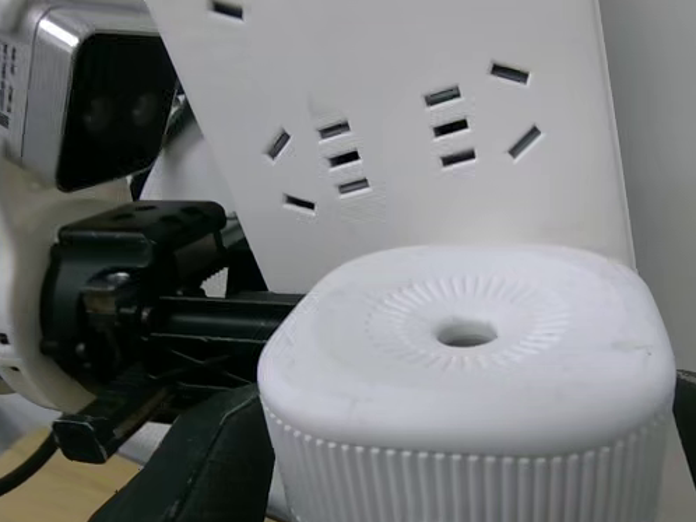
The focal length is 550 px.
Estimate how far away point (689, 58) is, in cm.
13.1
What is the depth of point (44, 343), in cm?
13.2
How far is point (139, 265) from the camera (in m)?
0.13
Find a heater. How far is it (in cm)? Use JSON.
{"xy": [466, 421], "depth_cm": 6.5}
